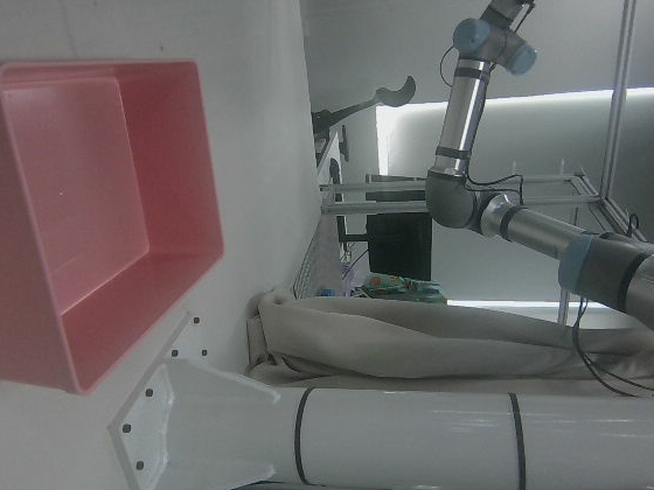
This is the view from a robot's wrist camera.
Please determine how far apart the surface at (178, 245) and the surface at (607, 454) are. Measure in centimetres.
About 55.8 centimetres
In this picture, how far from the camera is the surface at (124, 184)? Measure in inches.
About 24.9 inches
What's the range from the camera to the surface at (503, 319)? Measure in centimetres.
About 103.0 centimetres
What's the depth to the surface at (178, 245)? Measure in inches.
About 26.3 inches
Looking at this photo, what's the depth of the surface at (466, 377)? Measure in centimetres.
About 96.4 centimetres
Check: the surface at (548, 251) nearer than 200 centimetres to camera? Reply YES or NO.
YES
